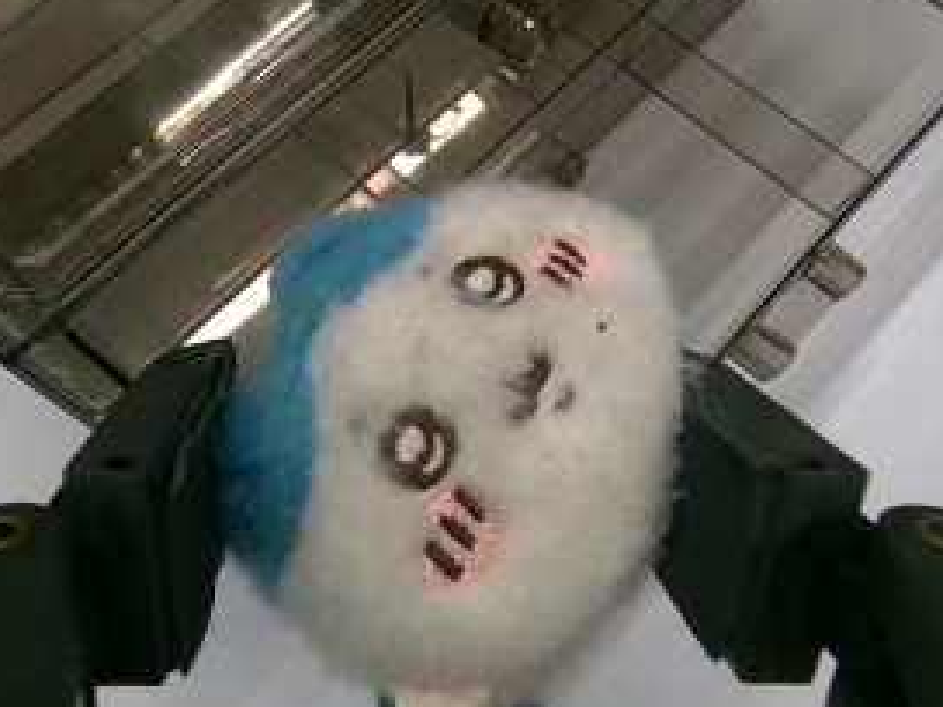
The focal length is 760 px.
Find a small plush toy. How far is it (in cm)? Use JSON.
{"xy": [448, 428], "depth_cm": 6.8}
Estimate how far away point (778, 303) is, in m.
0.151
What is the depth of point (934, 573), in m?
0.062
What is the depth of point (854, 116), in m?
0.227
